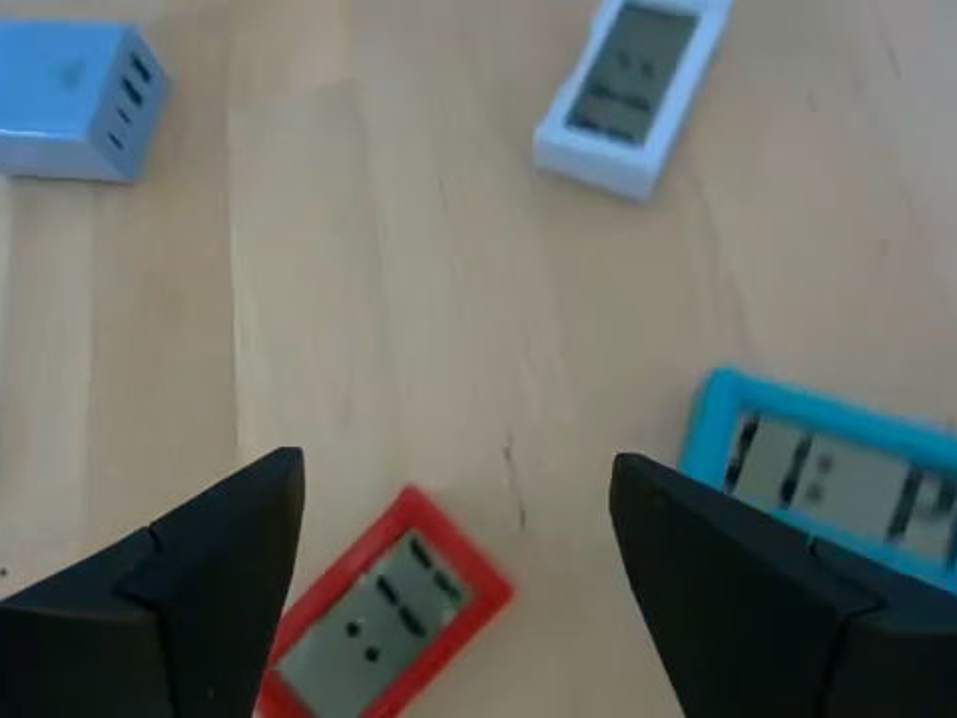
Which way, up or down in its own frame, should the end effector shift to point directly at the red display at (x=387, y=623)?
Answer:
down
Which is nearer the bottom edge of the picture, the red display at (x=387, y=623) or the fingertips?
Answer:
the red display at (x=387, y=623)
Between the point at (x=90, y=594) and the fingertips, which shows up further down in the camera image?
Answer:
the point at (x=90, y=594)
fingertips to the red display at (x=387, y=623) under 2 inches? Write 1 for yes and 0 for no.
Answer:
0
